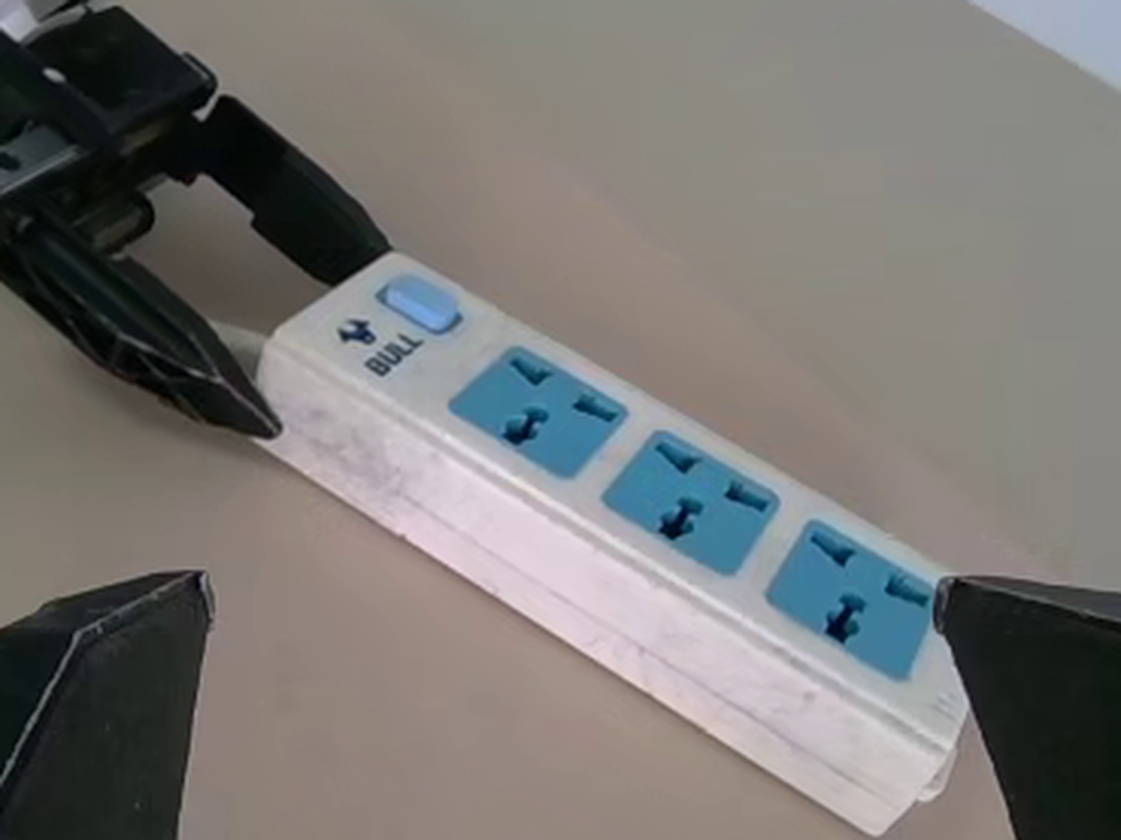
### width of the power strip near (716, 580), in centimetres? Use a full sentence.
The real-world width of the power strip near (716, 580) is close to 6.3 centimetres.

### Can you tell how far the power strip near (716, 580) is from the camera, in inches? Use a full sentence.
From the lens, the power strip near (716, 580) is about 10.4 inches away.

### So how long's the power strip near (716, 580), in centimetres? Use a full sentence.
The longest measurement of the power strip near (716, 580) is around 17.6 centimetres.

